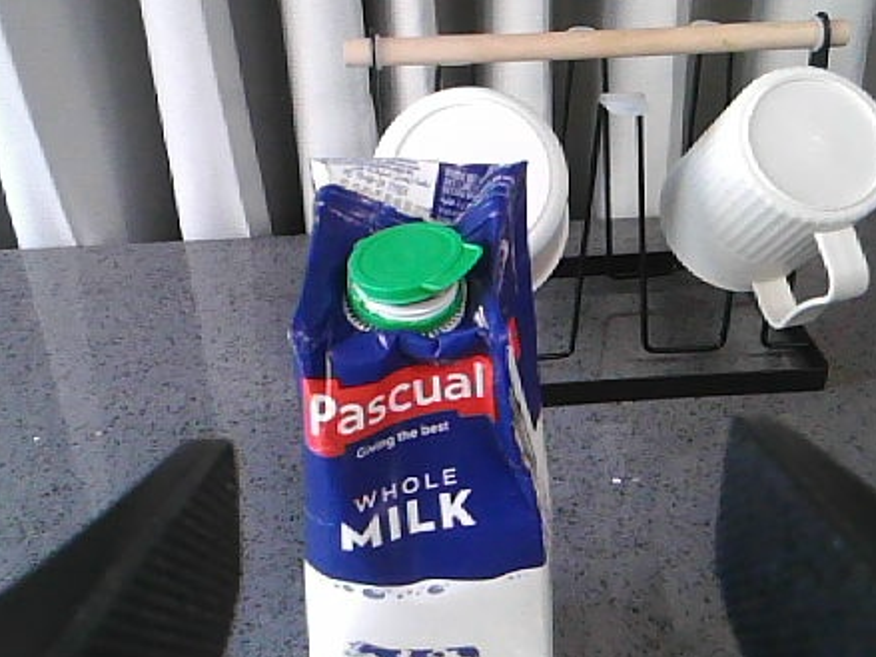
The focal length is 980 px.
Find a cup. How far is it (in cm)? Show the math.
Position in the image: (773, 190)
Opposite edges: (715, 124), (865, 261)
Apparent size = sqrt((865 - 715)^2 + (261 - 124)^2) = 203 px
True size ≈ 8.7 cm
Distance = focal length * true size / apparent size = 980 * 8.7 / 203 = 42.0 cm
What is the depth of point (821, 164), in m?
0.422
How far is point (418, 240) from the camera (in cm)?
25.2
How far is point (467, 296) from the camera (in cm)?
24.7
